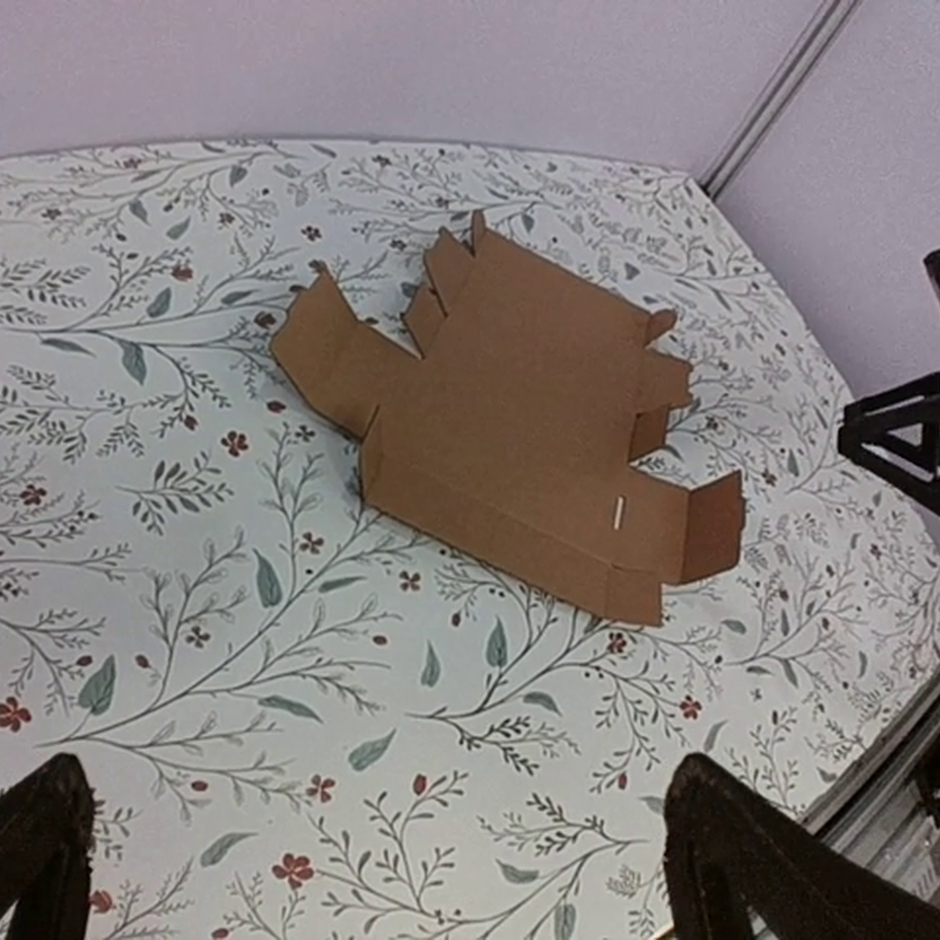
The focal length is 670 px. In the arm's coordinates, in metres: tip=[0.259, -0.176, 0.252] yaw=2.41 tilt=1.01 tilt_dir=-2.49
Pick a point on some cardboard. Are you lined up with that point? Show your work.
Cardboard: at (504, 435)
Where the gripper would land, going straight down: (236, 815)
Gap right in the image ≈ 0.163 m
Gap up in the image ≈ 0.257 m
Image right, in the arm's axes = (cos(yaw), sin(yaw)) = (cos(2.41), sin(2.41)) = (-0.744, 0.668)
Image up, in the arm's axes = (-sin(yaw), cos(yaw)) = (-0.668, -0.744)
Move = gap right × image right + gap up × image up = 0.163 × (-0.744, 0.668) + 0.257 × (-0.668, -0.744) = (-0.293, -0.082) m
Goal = tip + move = (0.259, -0.176) + (-0.293, -0.082) = (-0.034, -0.258) m
Length of the move = √((-0.293)² + (-0.082)²) = 0.304 m
Lined up (within 0.02 m)? 0.304 ≥ 0.02, so no
